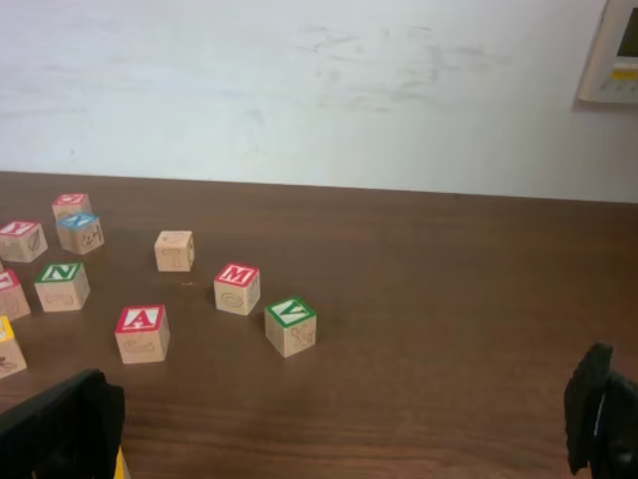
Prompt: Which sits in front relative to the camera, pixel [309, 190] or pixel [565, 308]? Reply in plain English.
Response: Pixel [565, 308] is closer.

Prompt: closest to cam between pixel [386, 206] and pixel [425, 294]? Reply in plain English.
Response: Pixel [425, 294] is in front.

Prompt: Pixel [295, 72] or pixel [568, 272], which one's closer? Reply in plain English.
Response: Should be pixel [568, 272].

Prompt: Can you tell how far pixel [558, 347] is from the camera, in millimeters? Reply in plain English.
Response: The depth is 355 mm.

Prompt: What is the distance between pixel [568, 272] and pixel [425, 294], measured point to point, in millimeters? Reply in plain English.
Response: Straight line: 172 mm.

